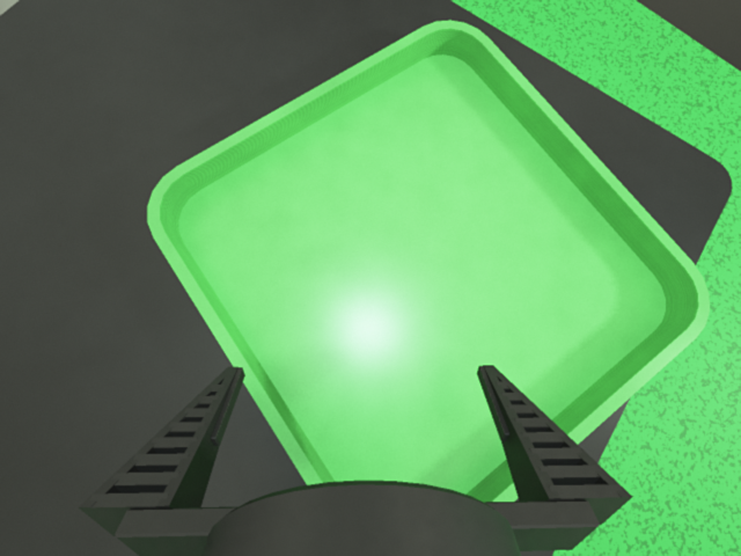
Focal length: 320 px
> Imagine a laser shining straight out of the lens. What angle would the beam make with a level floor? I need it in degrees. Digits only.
78
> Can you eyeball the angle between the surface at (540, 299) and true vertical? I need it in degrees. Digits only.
90
